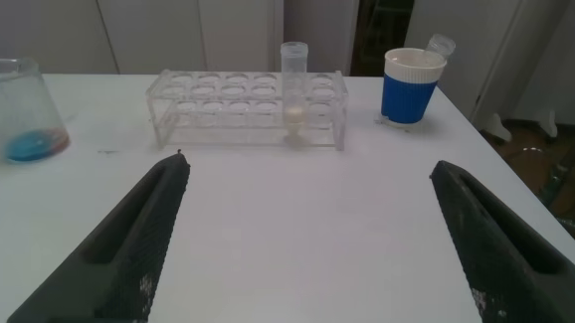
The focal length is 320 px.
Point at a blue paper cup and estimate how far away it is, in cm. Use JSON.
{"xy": [415, 65], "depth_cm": 43.6}
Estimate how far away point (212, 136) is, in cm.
42.4
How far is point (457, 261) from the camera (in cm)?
28.2
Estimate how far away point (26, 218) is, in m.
0.32
